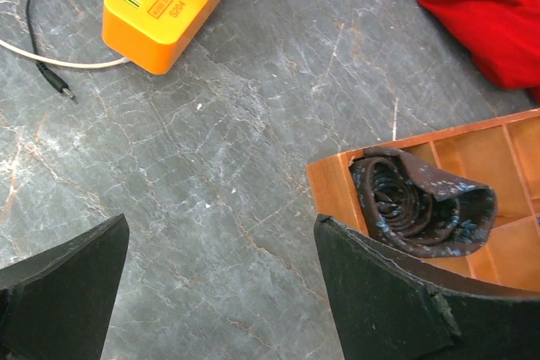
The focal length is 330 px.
Operator: After a left-right mirror of this image, would the part of the wooden tray located at (492, 151) sit in the right or left half?
Robot: left
Operator: Compared with panning left, does panning the camera right carry more or less chance of the wooden tray located at (492, 151) blocking the middle of the view?
Robot: more
